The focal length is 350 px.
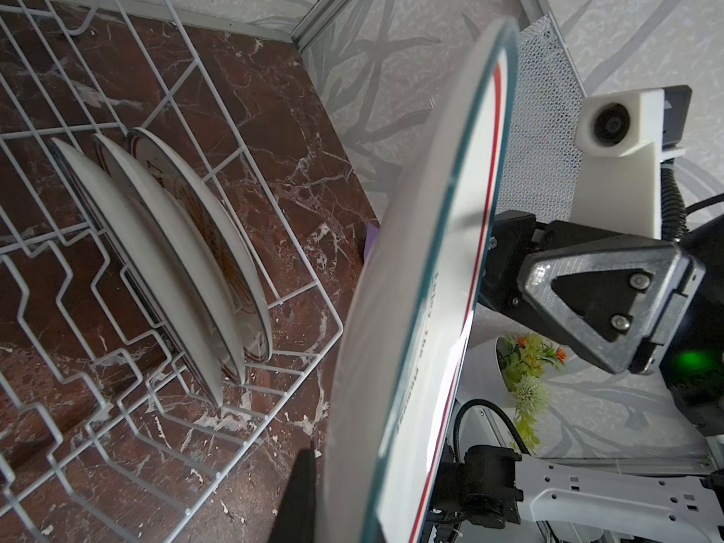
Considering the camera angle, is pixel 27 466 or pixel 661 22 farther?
pixel 661 22

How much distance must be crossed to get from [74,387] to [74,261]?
10.1cm

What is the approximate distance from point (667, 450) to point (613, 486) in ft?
1.25

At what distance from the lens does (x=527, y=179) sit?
25.76 inches

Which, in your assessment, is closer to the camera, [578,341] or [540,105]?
[578,341]

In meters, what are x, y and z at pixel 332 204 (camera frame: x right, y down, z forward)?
(-0.056, -0.112, 0.622)

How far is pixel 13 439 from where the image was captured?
22.8 centimetres

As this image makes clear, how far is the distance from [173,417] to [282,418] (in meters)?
0.13

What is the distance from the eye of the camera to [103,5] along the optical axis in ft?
1.26

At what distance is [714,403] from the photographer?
0.868ft

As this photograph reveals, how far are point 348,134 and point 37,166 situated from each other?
588 mm

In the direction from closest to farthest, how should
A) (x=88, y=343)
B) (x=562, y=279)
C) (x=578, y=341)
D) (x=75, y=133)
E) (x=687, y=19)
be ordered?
(x=578, y=341), (x=562, y=279), (x=88, y=343), (x=75, y=133), (x=687, y=19)

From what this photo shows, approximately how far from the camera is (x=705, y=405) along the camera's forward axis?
26.8 centimetres

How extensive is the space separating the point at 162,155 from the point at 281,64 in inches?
19.39

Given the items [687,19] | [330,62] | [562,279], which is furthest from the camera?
[330,62]

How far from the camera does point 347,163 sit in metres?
0.70

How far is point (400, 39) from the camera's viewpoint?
2.194 feet

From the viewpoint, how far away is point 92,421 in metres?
0.27

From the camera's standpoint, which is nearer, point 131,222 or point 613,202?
point 131,222

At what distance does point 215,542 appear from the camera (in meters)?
0.31

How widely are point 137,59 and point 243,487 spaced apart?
1.546ft

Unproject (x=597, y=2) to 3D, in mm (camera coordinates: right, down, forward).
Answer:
(339, -367, 545)

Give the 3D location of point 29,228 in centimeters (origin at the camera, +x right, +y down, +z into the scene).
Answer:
(-27.9, -3.4, 26.7)
